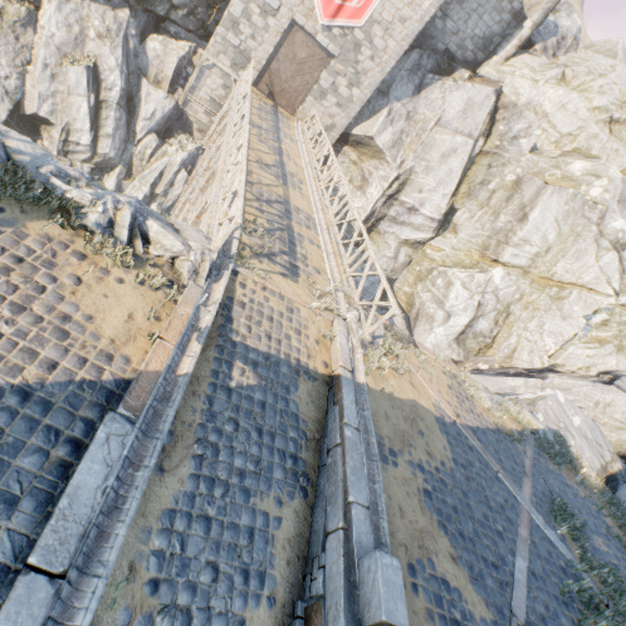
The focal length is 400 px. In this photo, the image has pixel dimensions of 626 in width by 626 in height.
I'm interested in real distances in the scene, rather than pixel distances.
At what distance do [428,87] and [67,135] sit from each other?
21273mm

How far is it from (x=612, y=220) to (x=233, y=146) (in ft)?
68.7

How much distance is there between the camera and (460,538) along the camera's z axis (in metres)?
7.81

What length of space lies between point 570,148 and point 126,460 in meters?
29.0

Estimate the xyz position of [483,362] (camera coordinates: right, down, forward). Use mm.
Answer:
(8992, 2546, 22417)

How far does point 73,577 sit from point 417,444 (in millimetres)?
6818

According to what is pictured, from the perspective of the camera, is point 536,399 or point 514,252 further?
point 514,252

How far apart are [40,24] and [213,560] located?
24.7 meters

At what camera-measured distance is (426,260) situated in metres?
25.7

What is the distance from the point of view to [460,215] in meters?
25.6

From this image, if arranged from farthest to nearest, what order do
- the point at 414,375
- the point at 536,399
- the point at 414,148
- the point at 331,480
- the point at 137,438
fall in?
the point at 414,148
the point at 536,399
the point at 414,375
the point at 331,480
the point at 137,438

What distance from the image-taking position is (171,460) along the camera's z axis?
19.0 feet

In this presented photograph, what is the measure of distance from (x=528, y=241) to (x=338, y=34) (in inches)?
609

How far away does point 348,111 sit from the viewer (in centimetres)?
2352

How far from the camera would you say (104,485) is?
425cm

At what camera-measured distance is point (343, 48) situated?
21.3m

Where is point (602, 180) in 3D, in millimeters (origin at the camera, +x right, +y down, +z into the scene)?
(15993, -7455, 22950)

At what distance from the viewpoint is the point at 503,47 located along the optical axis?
24510 mm

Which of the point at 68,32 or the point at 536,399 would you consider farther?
the point at 68,32

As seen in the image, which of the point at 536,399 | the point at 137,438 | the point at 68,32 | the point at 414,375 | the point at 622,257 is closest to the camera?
the point at 137,438

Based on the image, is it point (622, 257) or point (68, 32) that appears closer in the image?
point (68, 32)

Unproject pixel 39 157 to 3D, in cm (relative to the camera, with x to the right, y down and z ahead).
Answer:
(-493, -280, 672)

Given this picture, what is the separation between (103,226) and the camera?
21.8ft
